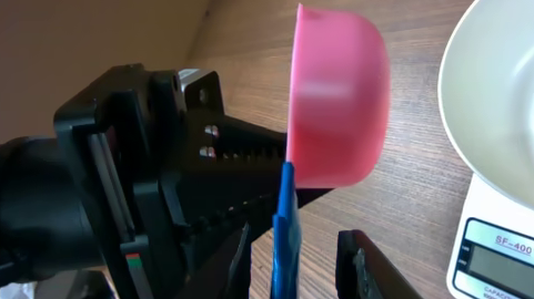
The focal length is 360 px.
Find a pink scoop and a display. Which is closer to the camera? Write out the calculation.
Pink scoop: pixel (339, 107), depth ≈ 12.1 cm
Display: pixel (494, 266), depth ≈ 25.2 cm
Compare the depths: 12.1 < 25.2
Closer to the camera: pink scoop
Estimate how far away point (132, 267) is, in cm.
13.1
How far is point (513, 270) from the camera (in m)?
0.24
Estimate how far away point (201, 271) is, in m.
0.07
